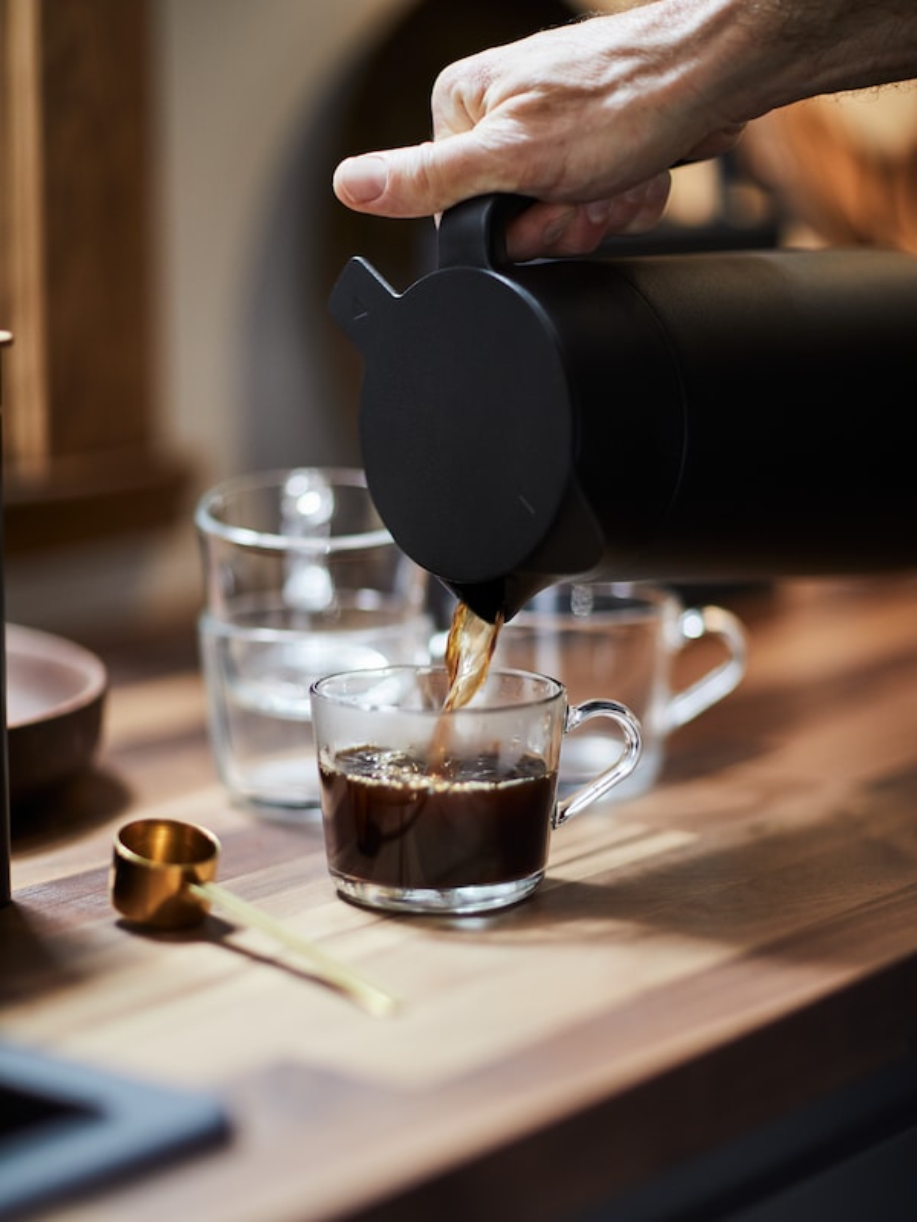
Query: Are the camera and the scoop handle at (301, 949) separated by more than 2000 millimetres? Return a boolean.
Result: false
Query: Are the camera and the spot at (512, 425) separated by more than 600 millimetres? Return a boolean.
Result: true
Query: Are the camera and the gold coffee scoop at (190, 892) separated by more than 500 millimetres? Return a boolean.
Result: true
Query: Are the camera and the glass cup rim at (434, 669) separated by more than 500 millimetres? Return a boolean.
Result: true
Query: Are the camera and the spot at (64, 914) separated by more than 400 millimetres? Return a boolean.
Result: true
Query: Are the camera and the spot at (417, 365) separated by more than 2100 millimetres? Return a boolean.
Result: false
